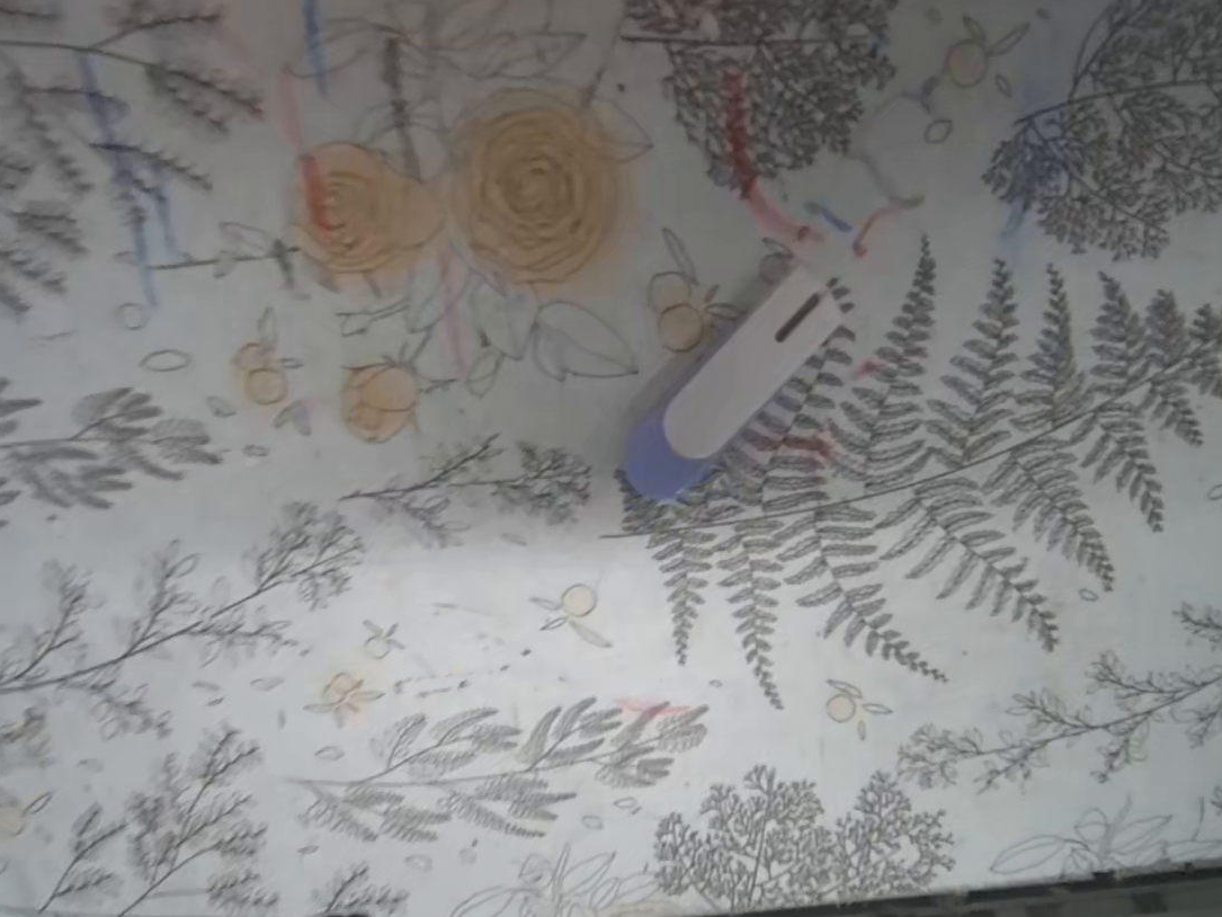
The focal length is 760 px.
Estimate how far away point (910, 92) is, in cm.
16.8
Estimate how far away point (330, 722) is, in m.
0.195
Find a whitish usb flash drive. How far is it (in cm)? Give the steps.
Position in the image: (699, 419)
Endpoints: (633, 487), (829, 291)
Size in the image = sqrt((829 - 633)**2 + (487 - 291)**2) = 277 px
Actual size ~ 6.0 cm
Depth = focal length * actual size / size in the image = 760 * 6.0 / 277 = 16.5 cm
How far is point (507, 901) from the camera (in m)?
0.207
